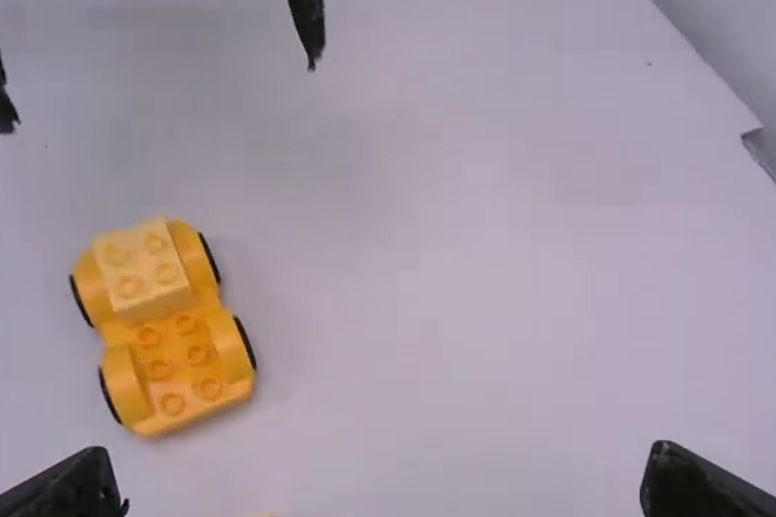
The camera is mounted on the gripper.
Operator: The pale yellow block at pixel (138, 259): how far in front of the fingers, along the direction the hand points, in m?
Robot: 0.136
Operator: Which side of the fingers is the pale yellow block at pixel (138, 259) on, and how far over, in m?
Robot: left by 0.102
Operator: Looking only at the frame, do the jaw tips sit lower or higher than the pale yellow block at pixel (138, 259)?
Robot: lower
